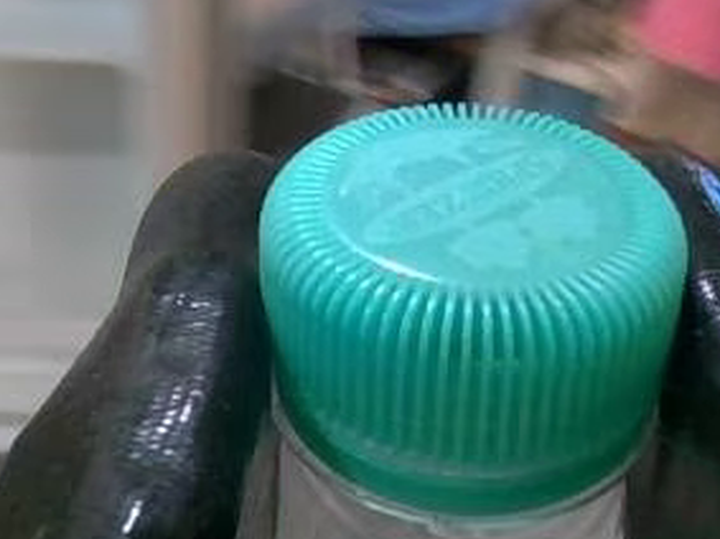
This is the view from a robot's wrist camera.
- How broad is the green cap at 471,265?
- 2.8 centimeters
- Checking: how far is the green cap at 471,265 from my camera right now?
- 6.6 centimeters
